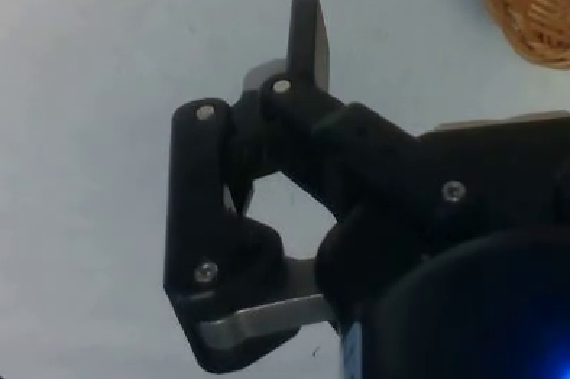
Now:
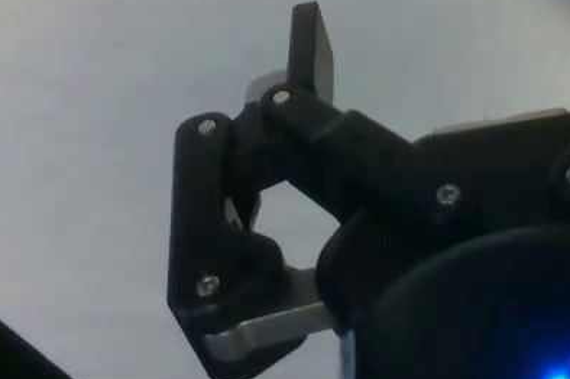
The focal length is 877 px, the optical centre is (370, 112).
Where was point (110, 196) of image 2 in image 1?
[66, 235]
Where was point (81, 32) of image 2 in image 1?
[15, 81]
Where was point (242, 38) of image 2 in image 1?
[170, 75]
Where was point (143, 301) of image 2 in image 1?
[113, 334]
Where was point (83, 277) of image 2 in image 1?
[51, 314]
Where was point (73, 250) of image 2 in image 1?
[37, 290]
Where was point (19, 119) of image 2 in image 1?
out of view
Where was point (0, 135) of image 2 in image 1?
out of view
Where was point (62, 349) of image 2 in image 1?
out of view
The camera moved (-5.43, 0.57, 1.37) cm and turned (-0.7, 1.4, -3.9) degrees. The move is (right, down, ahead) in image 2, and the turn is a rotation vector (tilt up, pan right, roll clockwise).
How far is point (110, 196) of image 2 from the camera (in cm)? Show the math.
Same point in image 1: (66, 235)
Lens distortion: small
Without the rotation = (66, 235) rotated by (0.7, -1.4, 3.9) degrees = (35, 203)
Parallax in x = 35 - 110 = -75 px
Pixels from centre = 35 - 370 = -335 px
Depth = (focal length * move right - pixels from centre * move ahead) / parallax = (877 * (-5.43) - (-335) * 1.37) / (-75) = (-4762.11 - (-458.95)) / (-75) = -4303.16 / (-75) = 57.4 cm
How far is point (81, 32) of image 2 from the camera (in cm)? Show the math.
Same point in image 1: (15, 81)
Lens distortion: small
Without the rotation = (15, 81) rotated by (0.7, -1.4, 3.9) degrees = (-7, 45)
Parallax in x = -7 - 81 = -88 px
Pixels from centre = -7 - 370 = -377 px
Depth = (focal length * move right - pixels from centre * move ahead) / parallax = (877 * (-5.43) - (-377) * 1.37) / (-88) = (-4762.11 - (-516.49)) / (-88) = -4245.62 / (-88) = 48.2 cm
